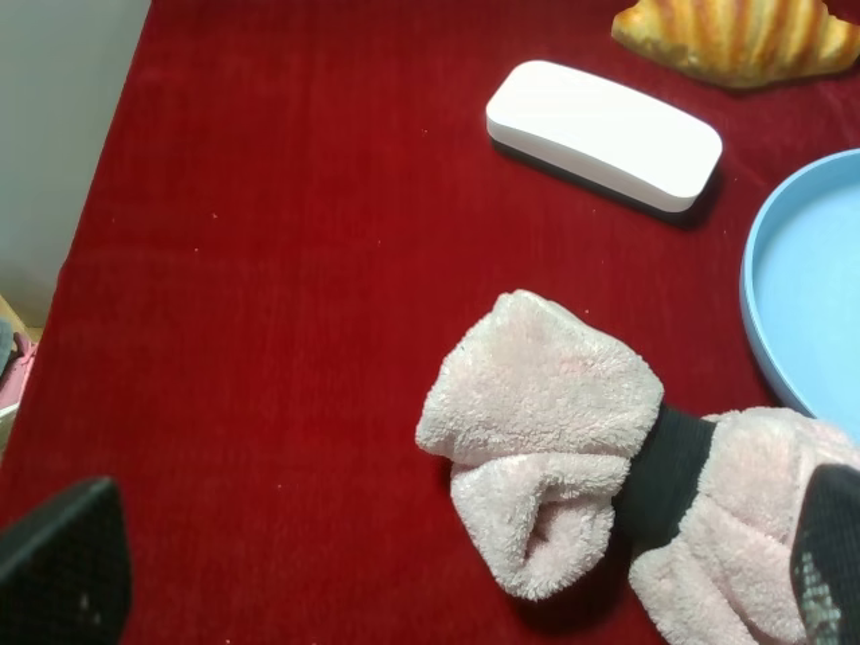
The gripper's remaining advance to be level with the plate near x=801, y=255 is 35 centimetres.
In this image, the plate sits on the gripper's right.
